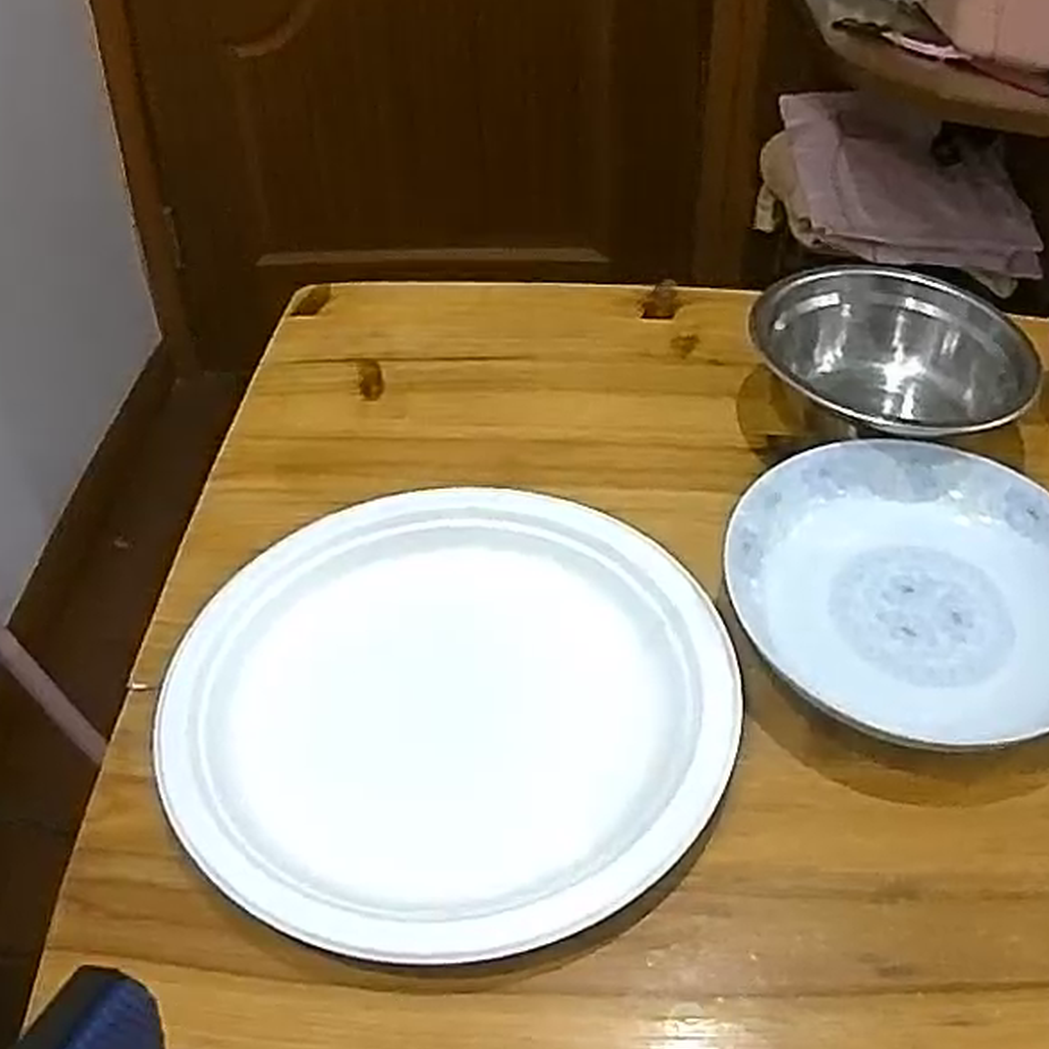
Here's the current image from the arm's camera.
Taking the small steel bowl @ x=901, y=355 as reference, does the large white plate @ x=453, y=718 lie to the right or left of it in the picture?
left
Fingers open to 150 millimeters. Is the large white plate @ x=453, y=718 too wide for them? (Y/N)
Y
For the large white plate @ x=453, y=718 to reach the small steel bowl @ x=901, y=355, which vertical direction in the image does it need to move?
up
